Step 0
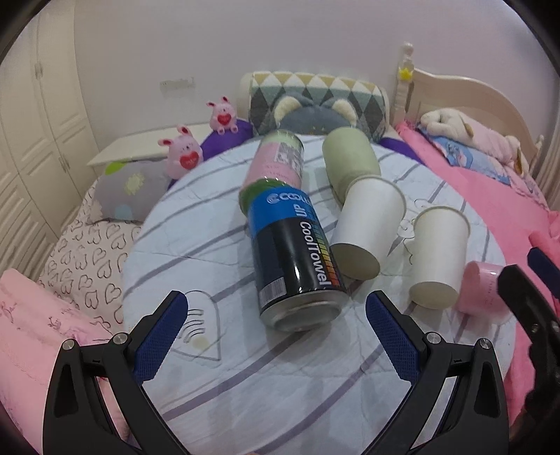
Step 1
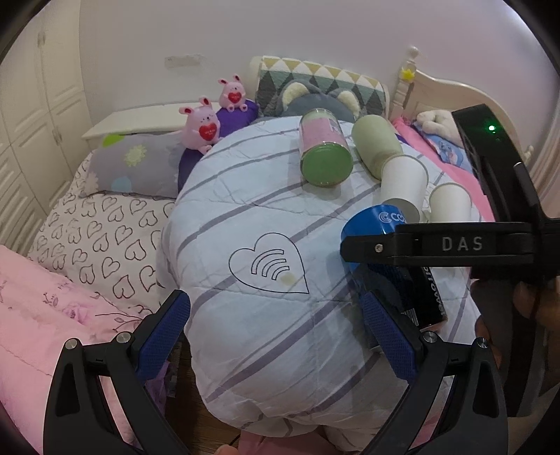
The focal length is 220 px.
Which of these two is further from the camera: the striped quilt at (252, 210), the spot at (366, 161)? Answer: Of the pair the striped quilt at (252, 210) and the spot at (366, 161), the one farther out is the spot at (366, 161).
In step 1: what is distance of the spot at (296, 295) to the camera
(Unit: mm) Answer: The z-distance from the camera to the spot at (296, 295) is 169 mm.
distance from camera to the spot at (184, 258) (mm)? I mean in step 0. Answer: The spot at (184, 258) sits 206 mm from the camera.
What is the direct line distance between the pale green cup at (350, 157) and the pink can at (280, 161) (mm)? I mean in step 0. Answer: Taking depth into account, the pale green cup at (350, 157) and the pink can at (280, 161) are 95 mm apart.
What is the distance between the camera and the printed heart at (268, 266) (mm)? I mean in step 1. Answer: Relative to the camera, the printed heart at (268, 266) sits at a depth of 183 mm.
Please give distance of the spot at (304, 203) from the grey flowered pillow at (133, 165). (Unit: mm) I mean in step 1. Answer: The spot at (304, 203) and the grey flowered pillow at (133, 165) are 867 mm apart.
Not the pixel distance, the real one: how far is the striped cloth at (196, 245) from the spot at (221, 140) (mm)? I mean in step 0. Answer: The estimated distance from the spot at (221, 140) to the striped cloth at (196, 245) is 639 mm.
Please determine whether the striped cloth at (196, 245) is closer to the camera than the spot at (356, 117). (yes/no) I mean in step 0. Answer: yes
